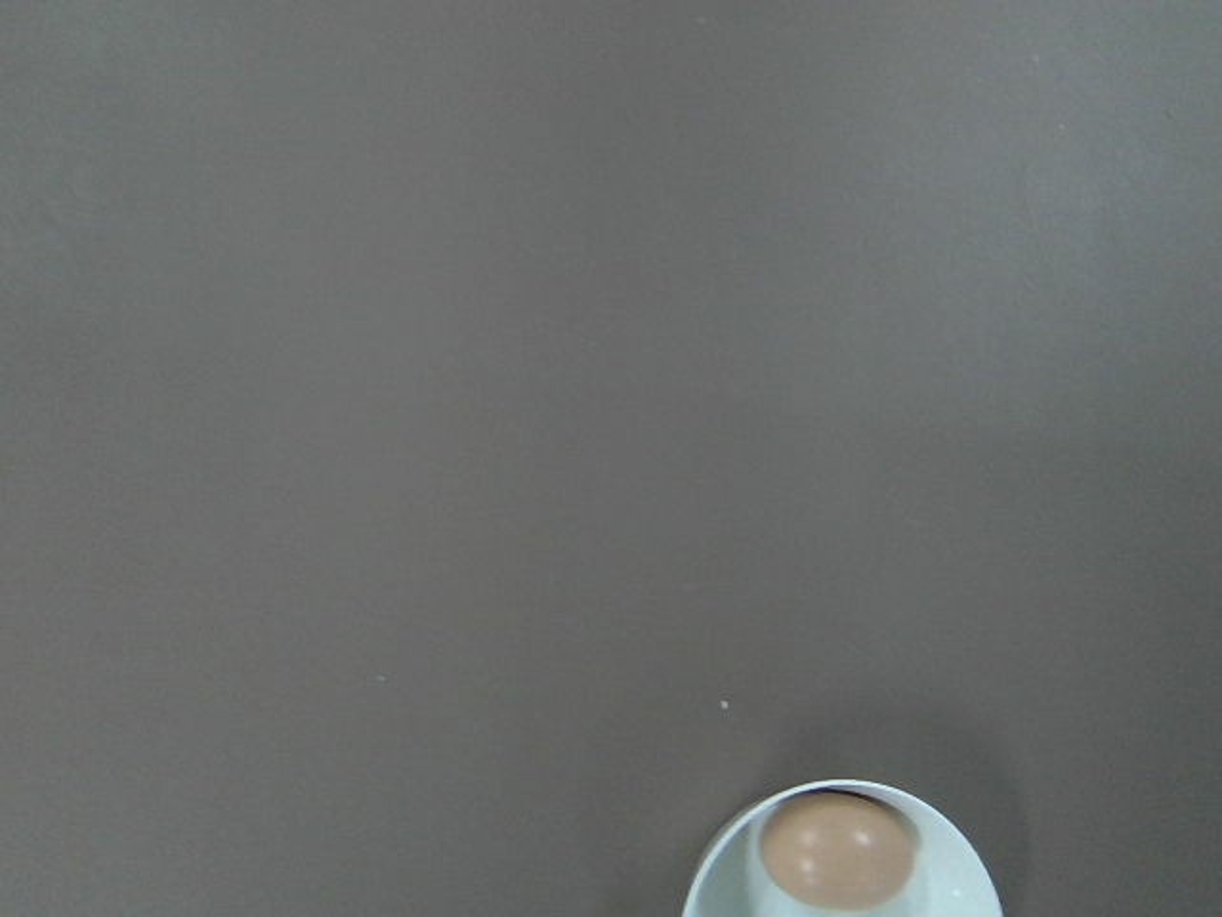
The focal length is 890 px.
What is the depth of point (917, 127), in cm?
42.9
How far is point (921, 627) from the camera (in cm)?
38.3
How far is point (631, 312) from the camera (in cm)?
39.3
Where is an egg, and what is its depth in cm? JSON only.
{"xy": [837, 851], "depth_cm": 32.7}
